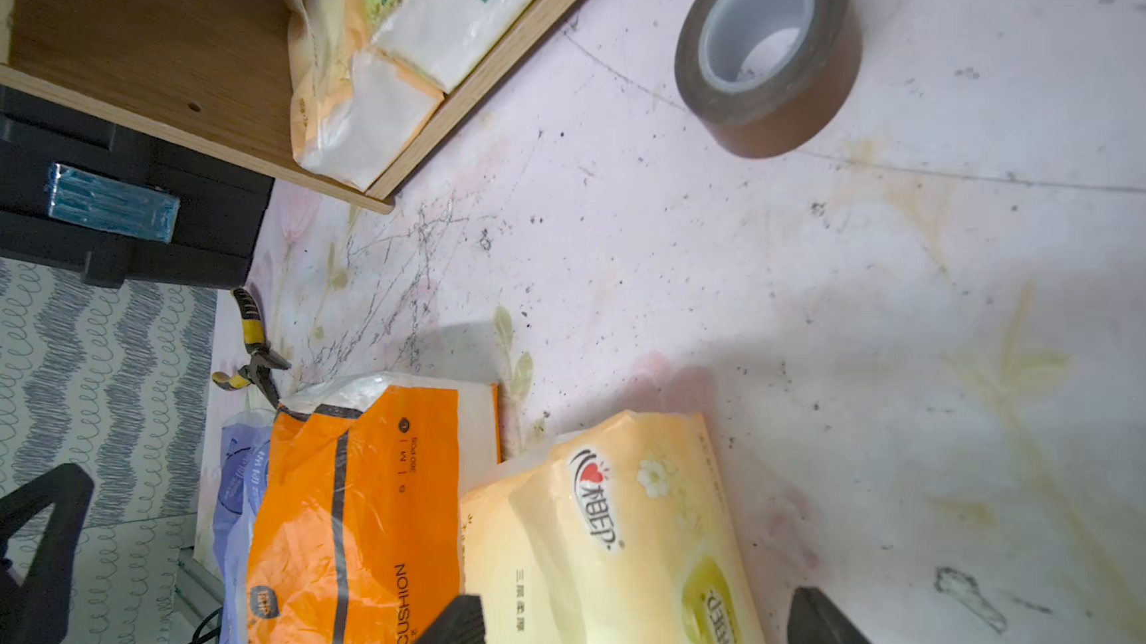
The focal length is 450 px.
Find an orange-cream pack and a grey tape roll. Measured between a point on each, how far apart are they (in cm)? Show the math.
Orange-cream pack: at (383, 445), depth: about 18.2 cm
Grey tape roll: at (764, 113), depth: about 13.9 cm
Gap in the image plane: about 17.6 cm
Depth gap = 18.2 - 13.9 = 4.3 cm
Total distance = sqrt(gap in the image plane^2 + depth gap^2) = sqrt(17.6^2 + 4.3^2) = 18.1 cm
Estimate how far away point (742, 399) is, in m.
0.161
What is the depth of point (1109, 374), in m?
0.108
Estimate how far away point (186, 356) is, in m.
0.573
